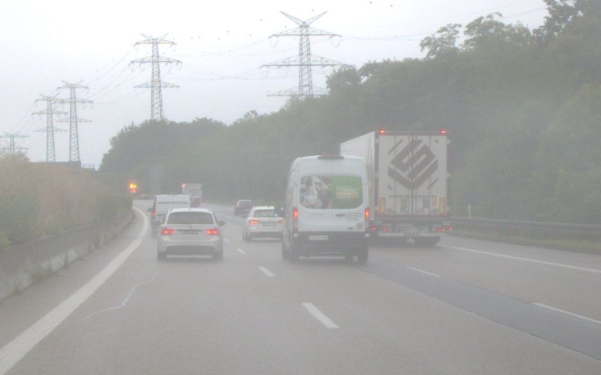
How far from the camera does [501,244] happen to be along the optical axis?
6633cm

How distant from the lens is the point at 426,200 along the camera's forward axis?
66451 mm

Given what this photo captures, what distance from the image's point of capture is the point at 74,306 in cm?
2790

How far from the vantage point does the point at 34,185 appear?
40259mm

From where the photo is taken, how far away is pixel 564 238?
6589cm

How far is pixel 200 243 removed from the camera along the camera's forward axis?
5027 cm
